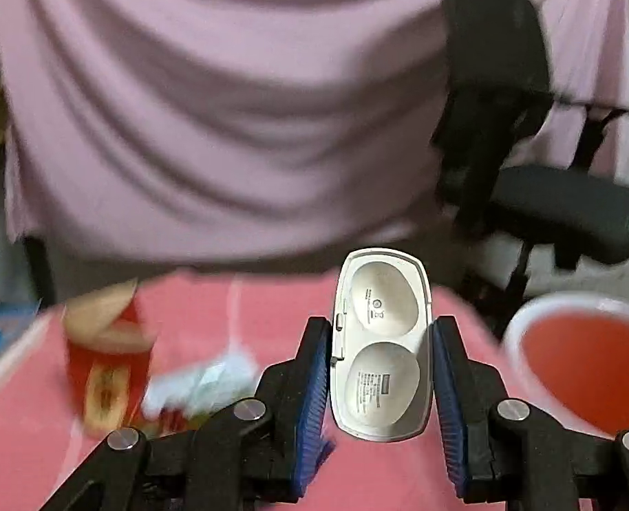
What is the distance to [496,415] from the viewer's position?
0.074 metres

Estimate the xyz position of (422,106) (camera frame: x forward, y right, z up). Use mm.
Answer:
(1027, 277, 389)

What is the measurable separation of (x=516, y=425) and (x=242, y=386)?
0.732 feet

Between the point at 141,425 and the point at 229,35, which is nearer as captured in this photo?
the point at 141,425

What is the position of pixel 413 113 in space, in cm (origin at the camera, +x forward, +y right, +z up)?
(103.3, 25.2, 36.8)

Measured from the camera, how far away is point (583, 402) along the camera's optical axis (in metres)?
0.441

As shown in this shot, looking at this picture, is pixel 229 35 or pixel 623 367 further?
pixel 229 35

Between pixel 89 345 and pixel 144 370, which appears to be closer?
pixel 89 345

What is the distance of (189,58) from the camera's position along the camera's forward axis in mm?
886

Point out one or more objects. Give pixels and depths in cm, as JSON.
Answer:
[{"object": "white plastic blister tray", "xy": [381, 349], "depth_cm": 11.8}, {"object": "pink curtain", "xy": [251, 68], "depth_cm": 92.1}, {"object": "white wrapper", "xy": [195, 381], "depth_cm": 26.3}, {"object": "red paper cup", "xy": [109, 357], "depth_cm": 22.8}]

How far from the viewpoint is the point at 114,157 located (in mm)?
957

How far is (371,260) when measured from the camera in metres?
0.131

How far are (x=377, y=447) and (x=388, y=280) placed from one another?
0.163 metres

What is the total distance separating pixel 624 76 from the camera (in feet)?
3.189

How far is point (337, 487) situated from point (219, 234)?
91.8cm

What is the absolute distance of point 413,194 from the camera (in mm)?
1120

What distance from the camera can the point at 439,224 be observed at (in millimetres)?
1165

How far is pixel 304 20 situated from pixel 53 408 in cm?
96.1
